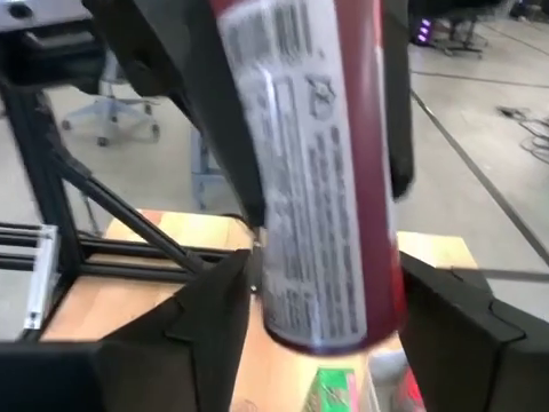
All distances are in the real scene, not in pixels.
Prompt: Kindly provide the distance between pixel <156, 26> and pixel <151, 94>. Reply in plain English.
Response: In the real scene, pixel <156, 26> and pixel <151, 94> are separated by 48 mm, point to point.

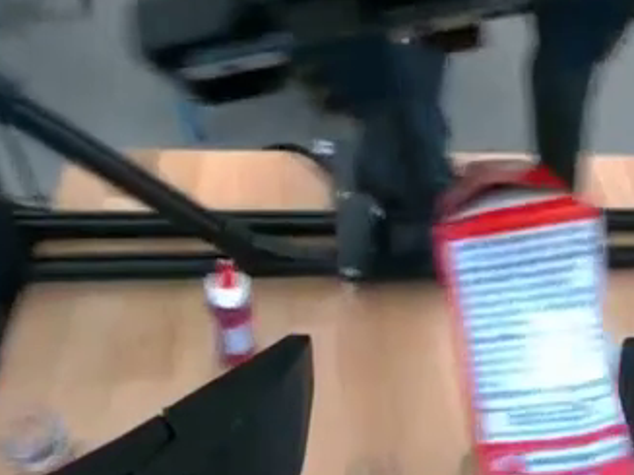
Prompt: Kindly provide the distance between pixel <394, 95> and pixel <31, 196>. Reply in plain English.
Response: In the real scene, pixel <394, 95> and pixel <31, 196> are separated by 603 mm, point to point.

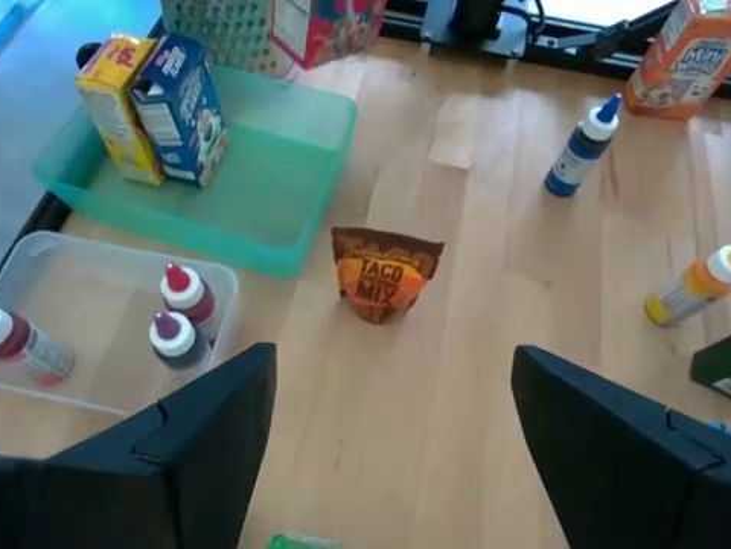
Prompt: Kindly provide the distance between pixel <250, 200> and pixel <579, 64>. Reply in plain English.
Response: In the real scene, pixel <250, 200> and pixel <579, 64> are separated by 437 mm, point to point.

